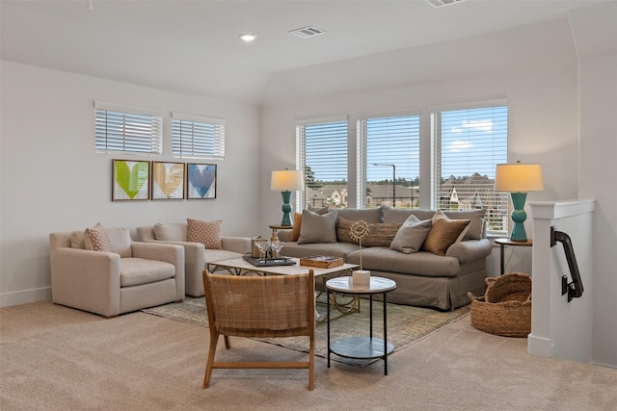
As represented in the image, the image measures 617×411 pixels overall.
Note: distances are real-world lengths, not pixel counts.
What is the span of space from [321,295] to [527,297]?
214 centimetres

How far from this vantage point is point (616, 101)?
4.74 m

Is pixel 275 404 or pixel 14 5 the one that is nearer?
pixel 275 404

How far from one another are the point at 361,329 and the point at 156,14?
348 cm

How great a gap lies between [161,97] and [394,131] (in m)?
3.06

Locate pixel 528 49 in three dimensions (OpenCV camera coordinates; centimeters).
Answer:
(232, -165, 541)

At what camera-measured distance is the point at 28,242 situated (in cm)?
535

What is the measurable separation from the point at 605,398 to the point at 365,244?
337cm

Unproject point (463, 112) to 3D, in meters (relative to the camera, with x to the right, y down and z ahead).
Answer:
(1.85, -1.12, 6.13)

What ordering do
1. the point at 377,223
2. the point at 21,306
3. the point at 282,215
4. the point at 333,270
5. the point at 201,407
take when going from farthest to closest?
the point at 282,215, the point at 377,223, the point at 21,306, the point at 333,270, the point at 201,407

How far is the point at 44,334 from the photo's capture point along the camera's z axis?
4199 mm

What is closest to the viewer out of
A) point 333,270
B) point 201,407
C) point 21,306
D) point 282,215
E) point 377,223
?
point 201,407

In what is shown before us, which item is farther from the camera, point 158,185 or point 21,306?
point 158,185

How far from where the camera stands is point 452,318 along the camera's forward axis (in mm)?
4742

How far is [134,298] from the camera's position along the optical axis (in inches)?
194

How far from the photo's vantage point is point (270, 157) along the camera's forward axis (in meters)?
7.96

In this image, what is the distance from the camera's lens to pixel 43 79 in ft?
17.9

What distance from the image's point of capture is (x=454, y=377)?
128 inches

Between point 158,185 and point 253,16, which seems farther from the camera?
point 158,185

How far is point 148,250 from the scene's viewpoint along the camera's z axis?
5.57m

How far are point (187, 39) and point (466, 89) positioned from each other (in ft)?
10.7

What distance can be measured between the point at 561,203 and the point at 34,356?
13.3 ft

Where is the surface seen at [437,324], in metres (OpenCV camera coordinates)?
(1.13, 1.05, 4.50)
